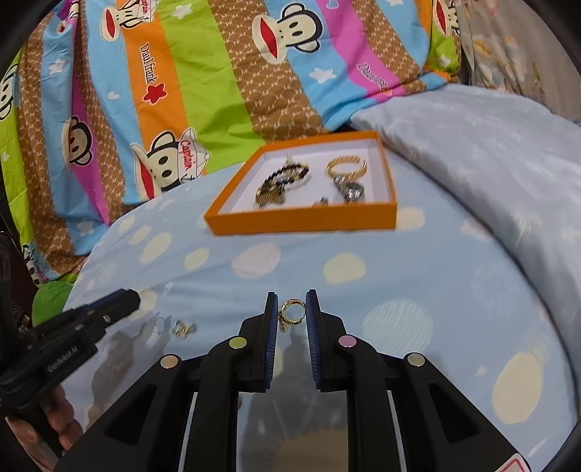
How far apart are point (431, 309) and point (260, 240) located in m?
0.176

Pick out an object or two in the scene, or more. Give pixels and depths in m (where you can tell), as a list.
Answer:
- blue spotted bed cover [399,276]: 0.163 m
- gold ring-shaped earring [291,310]
- dark beaded bracelet [283,174]
- orange tray [301,218]: 0.216 m

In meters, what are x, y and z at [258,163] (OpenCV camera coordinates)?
(-0.058, -0.141, 0.371)

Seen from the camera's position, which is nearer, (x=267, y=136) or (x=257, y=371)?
(x=257, y=371)

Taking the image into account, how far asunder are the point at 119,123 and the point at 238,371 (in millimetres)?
661

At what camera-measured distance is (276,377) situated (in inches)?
5.22

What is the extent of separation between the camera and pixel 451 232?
175mm

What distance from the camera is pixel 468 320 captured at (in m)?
0.118

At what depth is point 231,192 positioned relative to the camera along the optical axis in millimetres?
300

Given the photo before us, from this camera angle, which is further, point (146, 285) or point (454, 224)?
point (146, 285)

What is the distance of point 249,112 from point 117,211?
457 millimetres

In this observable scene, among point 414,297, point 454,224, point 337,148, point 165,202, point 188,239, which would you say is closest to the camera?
point 414,297

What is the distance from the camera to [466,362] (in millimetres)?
99

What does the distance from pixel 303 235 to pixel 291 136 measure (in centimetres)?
32.1

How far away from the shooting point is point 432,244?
0.570 ft

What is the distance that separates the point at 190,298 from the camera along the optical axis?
0.202 meters

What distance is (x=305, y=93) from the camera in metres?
0.444

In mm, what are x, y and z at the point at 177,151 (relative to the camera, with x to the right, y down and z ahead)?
(-283, -232, 472)
